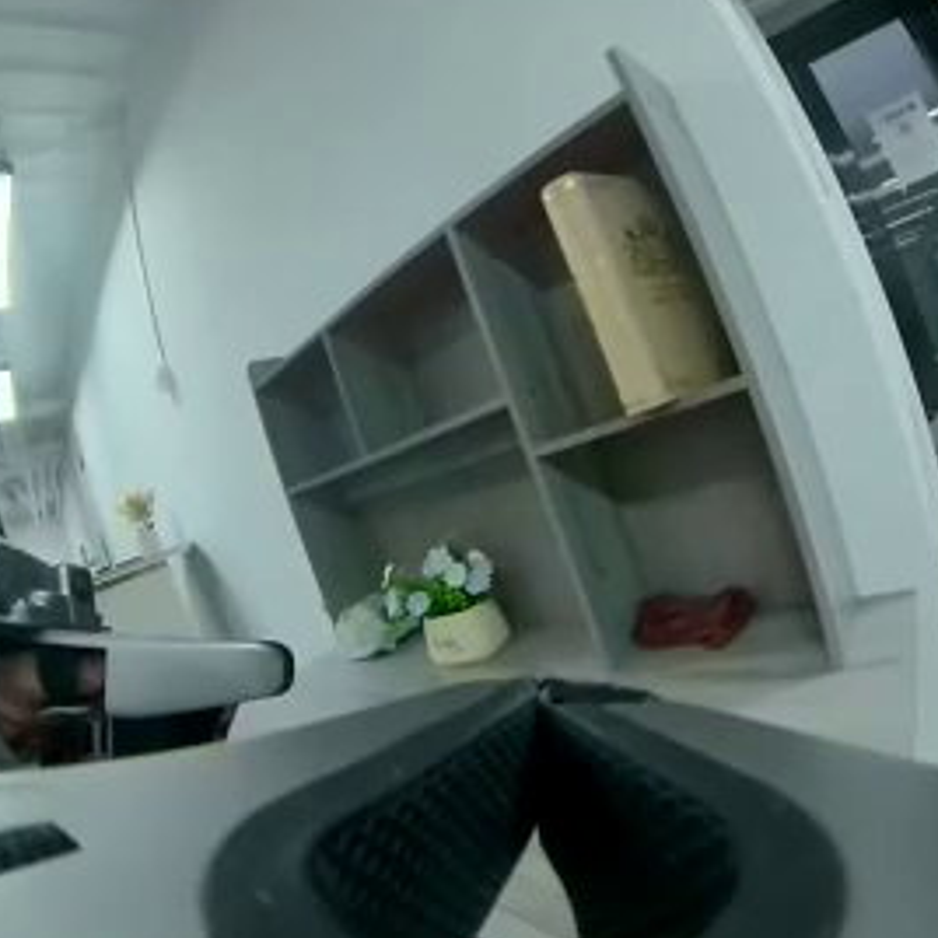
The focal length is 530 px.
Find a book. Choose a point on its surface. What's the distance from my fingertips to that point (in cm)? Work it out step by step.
Where the fingertips would meet: pixel (505, 665), depth ~ 10.7 cm
Book: pixel (631, 285), depth ~ 46.7 cm
Forward = object depth - fingertip depth = 46.7 - 10.7 = 36.0 cm
Right of the fingertips ~ 9.2 cm
Down from the fingertips ~ -17.3 cm
Total distance = sqrt(forward**2 + right**2 + down**2) = sqrt(36.0**2 + 9.2**2 + (-17.3)**2) = 41.0 cm
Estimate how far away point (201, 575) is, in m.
1.969
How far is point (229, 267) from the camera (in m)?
1.263
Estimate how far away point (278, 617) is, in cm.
151.1
